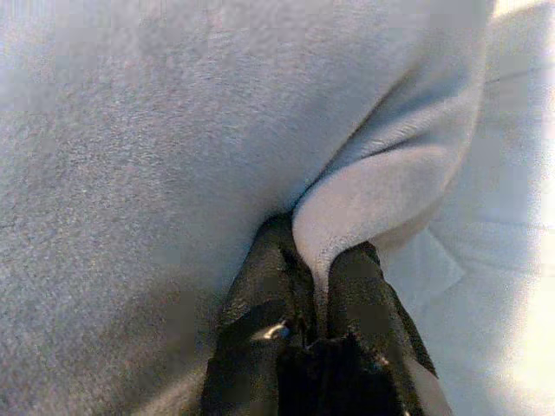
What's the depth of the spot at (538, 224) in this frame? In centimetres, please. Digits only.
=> 17.6
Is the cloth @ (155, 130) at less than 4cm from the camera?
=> no
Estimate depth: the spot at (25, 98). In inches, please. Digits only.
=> 2.2
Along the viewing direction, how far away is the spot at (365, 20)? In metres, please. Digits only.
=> 0.068
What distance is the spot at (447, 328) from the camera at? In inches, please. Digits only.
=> 6.7
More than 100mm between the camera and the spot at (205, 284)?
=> no
